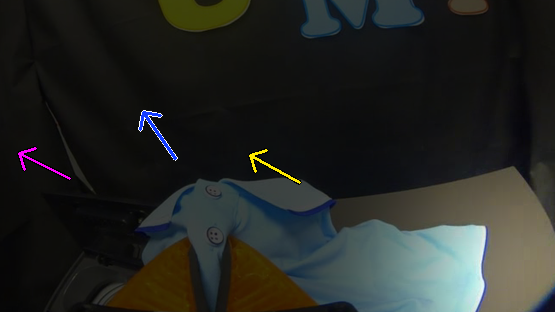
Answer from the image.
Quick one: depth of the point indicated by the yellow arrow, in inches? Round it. 36 inches
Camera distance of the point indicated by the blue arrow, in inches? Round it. 32 inches
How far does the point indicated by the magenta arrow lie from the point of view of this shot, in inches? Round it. 24 inches
